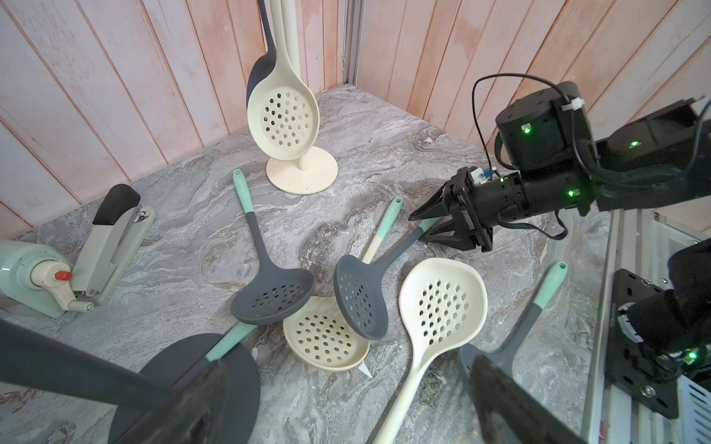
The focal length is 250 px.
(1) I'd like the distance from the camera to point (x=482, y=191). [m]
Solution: About 0.324 m.
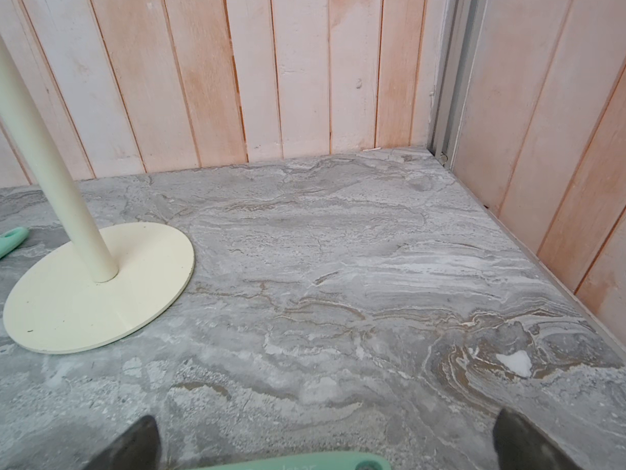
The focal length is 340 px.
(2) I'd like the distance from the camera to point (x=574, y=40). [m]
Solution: About 0.292 m.
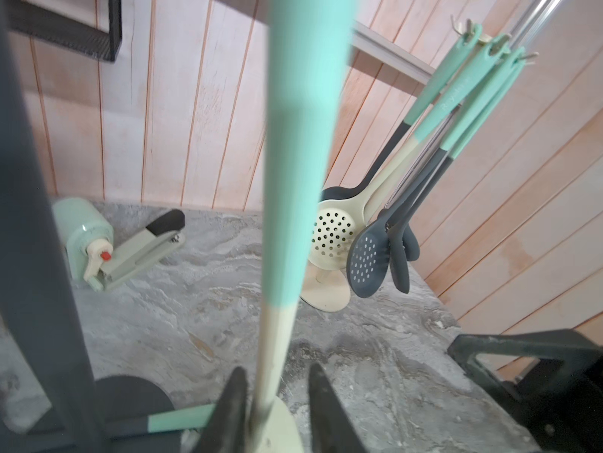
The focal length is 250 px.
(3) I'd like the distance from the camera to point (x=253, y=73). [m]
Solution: About 0.441 m.
